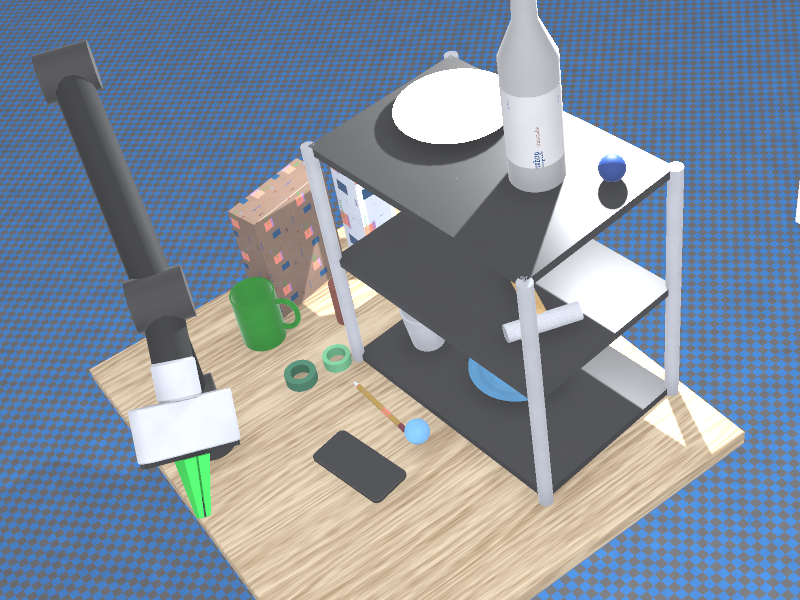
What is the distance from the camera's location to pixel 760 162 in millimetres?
3656

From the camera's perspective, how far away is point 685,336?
3.210 metres

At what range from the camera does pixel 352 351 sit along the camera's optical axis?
2.019 metres

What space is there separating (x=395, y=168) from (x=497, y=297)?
250mm

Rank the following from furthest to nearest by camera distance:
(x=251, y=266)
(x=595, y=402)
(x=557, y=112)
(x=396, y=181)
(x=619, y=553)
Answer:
(x=619, y=553), (x=251, y=266), (x=595, y=402), (x=396, y=181), (x=557, y=112)

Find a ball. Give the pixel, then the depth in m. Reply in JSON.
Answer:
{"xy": [612, 168], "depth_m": 1.558}

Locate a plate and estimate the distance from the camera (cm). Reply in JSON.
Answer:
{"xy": [450, 106], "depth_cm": 174.4}

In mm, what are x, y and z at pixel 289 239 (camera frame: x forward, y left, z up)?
(2058, 185, 102)

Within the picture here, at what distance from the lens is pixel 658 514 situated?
283.5cm

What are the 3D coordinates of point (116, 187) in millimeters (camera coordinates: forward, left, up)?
(1402, 324, 129)

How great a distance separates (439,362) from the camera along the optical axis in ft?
6.522

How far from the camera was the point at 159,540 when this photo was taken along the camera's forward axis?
2.984 metres

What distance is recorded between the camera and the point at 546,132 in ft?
5.008

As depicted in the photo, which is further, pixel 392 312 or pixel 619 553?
pixel 619 553

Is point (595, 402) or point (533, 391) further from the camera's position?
point (595, 402)

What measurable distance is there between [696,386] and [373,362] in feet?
4.400

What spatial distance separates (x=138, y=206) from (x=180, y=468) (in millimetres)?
302

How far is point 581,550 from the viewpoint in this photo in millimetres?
1718

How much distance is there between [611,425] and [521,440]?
0.137 m
